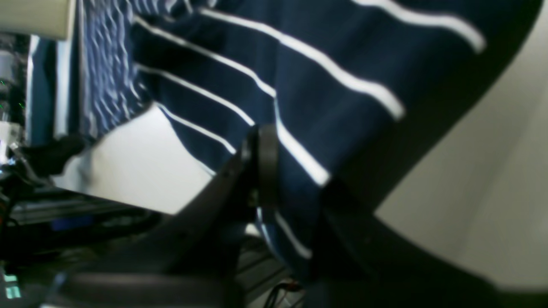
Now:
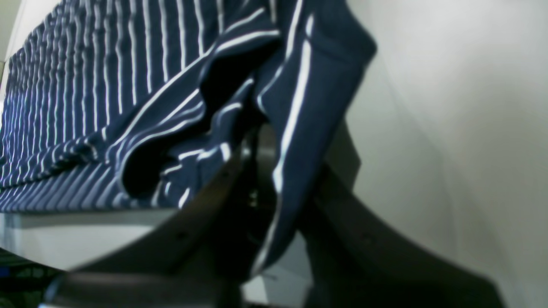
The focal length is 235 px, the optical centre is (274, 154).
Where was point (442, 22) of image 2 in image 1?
out of view
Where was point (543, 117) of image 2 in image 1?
out of view
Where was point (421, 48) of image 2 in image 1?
out of view
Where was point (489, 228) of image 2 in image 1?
out of view
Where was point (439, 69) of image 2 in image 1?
out of view
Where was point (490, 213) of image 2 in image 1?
out of view
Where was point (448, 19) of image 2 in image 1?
out of view
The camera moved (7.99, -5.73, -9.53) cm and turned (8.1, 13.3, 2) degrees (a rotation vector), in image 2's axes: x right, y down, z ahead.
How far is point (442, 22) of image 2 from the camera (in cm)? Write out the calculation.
Match in image 1: out of view, so can't triangulate
Estimated depth ≈ 15.0 cm
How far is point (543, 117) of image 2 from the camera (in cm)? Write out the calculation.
Match in image 1: out of view, so can't triangulate
Estimated depth ≈ 12.6 cm
